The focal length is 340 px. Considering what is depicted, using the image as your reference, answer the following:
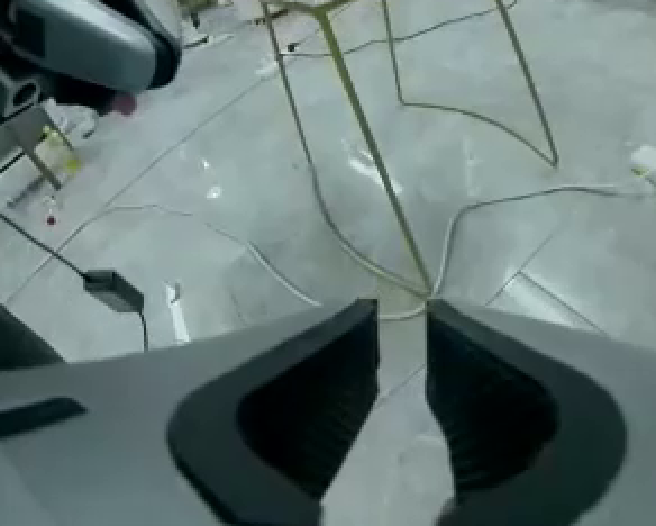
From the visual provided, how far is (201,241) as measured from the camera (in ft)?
2.69

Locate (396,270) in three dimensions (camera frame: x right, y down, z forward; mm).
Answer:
(114, 16, 586)

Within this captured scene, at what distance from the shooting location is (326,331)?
9.8cm

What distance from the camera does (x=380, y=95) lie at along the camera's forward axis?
894mm

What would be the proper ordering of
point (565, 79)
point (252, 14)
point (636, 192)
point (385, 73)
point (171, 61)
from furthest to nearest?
point (252, 14), point (385, 73), point (565, 79), point (636, 192), point (171, 61)

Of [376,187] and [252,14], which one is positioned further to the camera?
[252,14]

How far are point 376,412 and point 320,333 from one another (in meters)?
0.43

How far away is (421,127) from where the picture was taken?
29.64 inches

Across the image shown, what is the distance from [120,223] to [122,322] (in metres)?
0.39

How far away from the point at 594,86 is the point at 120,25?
938 millimetres

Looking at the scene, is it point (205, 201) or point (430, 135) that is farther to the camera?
point (205, 201)

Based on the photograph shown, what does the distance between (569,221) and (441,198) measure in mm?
239

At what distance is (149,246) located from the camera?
0.89 meters

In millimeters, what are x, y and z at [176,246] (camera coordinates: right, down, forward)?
(-370, -26, 847)

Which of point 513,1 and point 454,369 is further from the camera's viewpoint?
point 513,1

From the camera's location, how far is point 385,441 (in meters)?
0.46

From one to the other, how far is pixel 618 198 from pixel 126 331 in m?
1.00

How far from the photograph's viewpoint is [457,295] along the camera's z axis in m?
0.52

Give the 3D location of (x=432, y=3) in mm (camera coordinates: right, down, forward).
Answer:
(465, -1197, 1220)

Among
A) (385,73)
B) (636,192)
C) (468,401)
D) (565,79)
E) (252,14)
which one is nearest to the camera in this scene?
(468,401)

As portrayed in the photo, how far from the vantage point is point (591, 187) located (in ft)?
1.61

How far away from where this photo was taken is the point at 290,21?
1722 mm

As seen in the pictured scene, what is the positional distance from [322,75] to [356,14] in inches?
26.43
